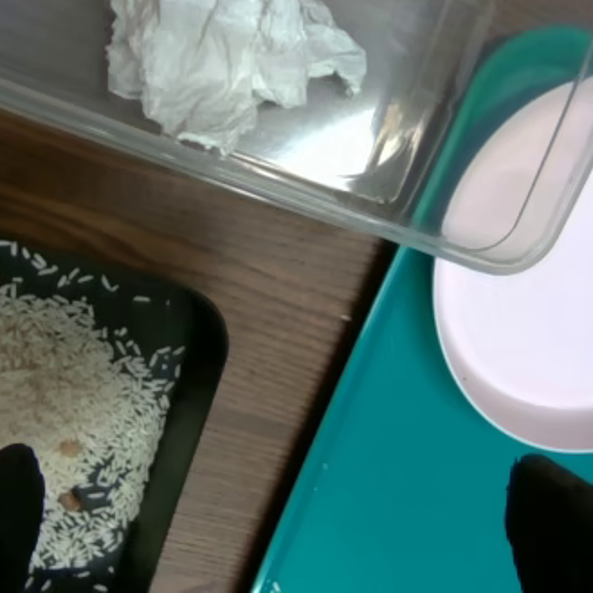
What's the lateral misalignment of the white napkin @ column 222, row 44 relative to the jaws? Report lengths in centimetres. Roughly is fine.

left 2 centimetres

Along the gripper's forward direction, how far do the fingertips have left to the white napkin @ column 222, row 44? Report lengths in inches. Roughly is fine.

6 inches

